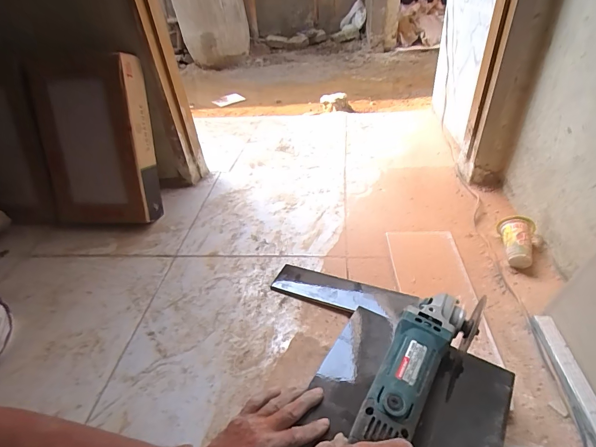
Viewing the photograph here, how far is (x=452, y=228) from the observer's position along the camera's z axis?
814 mm

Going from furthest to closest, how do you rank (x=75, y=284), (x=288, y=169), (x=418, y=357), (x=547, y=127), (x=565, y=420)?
(x=288, y=169) > (x=75, y=284) > (x=547, y=127) > (x=565, y=420) > (x=418, y=357)

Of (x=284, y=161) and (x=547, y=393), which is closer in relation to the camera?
(x=547, y=393)

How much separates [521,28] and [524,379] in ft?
2.35

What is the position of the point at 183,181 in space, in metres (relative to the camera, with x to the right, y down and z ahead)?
(-0.359, -0.132, 1.075)

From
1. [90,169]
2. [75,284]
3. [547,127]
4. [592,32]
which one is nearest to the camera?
[592,32]

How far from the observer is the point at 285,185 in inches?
40.69

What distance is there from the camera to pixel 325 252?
782 millimetres

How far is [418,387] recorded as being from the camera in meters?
0.38

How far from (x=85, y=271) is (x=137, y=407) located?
0.43 meters

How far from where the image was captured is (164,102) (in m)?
0.92

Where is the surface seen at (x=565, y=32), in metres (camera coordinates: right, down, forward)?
(0.518, -0.371, 0.662)

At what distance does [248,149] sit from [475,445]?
3.896 feet

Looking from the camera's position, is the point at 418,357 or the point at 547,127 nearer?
the point at 418,357

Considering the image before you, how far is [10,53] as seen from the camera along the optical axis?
2.649 feet

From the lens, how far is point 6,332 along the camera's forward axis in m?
0.62

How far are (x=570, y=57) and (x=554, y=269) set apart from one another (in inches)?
15.93

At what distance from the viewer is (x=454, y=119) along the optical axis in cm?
129.5

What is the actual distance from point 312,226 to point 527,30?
2.101 ft

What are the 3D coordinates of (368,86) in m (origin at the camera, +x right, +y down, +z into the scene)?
(0.509, -0.995, 2.477)

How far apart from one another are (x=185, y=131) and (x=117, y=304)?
527 mm

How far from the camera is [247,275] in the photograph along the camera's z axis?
747 mm
